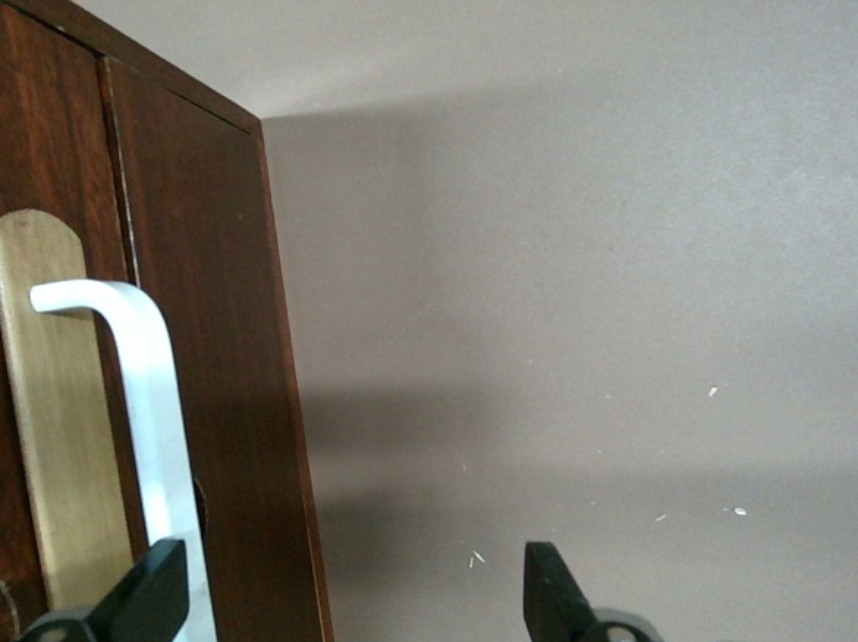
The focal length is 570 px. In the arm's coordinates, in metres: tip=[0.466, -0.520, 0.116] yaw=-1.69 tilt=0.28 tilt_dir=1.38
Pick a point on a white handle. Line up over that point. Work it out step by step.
White handle: pixel (135, 321)
Where the gripper would land: (441, 463)
Error right in the picture ≈ -0.047 m
Error up in the picture ≈ 0.074 m
Picture right, in the arm's axes = (cos(yaw), sin(yaw)) = (cos(-1.69), sin(-1.69)) = (-0.119, -0.993)
Picture up, in the arm's axes = (-sin(yaw), cos(yaw)) = (0.993, -0.119)
Move = error right × picture right + error up × picture up = -0.047 × (-0.119, -0.993) + 0.074 × (0.993, -0.119) = (0.079, 0.038) m
Goal = tip + move = (0.466, -0.520) + (0.079, 0.038) = (0.545, -0.482) m
Distance to move = √(0.079² + 0.038²) = 0.088 m
Already lined up (within 0.02 m)? 0.088 ≥ 0.02, so no
